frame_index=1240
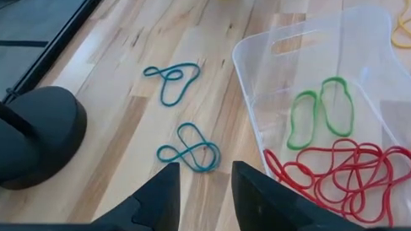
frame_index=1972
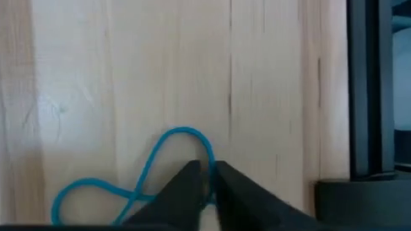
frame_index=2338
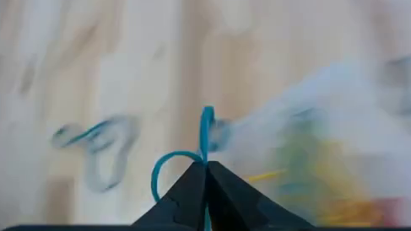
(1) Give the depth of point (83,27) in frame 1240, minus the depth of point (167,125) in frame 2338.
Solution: 9.0 inches
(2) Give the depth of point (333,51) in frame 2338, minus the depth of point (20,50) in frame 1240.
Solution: -69.7 inches
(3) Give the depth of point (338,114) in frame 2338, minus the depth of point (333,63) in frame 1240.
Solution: -2.0 inches
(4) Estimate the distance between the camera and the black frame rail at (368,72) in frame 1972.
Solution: 4.4 inches
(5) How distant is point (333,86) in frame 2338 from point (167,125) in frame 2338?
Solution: 7.1 inches
